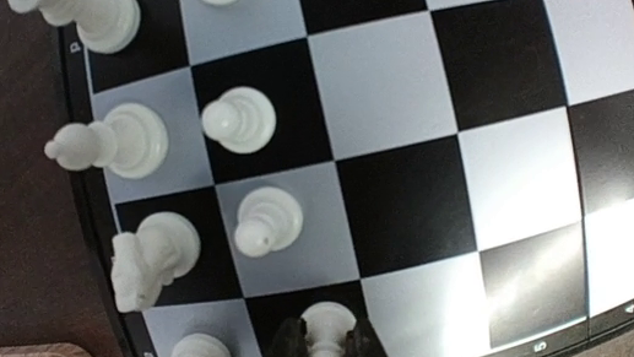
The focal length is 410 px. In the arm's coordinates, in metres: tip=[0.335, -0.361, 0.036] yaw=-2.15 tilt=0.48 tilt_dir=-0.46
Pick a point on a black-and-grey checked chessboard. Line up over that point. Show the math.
Black-and-grey checked chessboard: at (465, 25)
Going straight down, the gripper lands at: (326, 336)
Error right in the picture: about 0.035 m
Error up in the picture: about 0.078 m
Picture right, in the arm's axes = (cos(yaw), sin(yaw)) = (cos(-2.15), sin(-2.15)) = (-0.547, -0.837)
Picture up, in the arm's axes = (-sin(yaw), cos(yaw)) = (0.837, -0.547)
Move = error right * picture right + error up * picture up = 0.035 * (-0.547, -0.837) + 0.078 * (0.837, -0.547) = (0.046, -0.072) m
Target = tip + move = (0.335, -0.361) + (0.046, -0.072) = (0.381, -0.433) m
Distance to move = sqrt(0.046^2 + (-0.072)^2) = 0.085 m
Lined up before moving (within 0.02 m)? 0.085 >= 0.02, so no
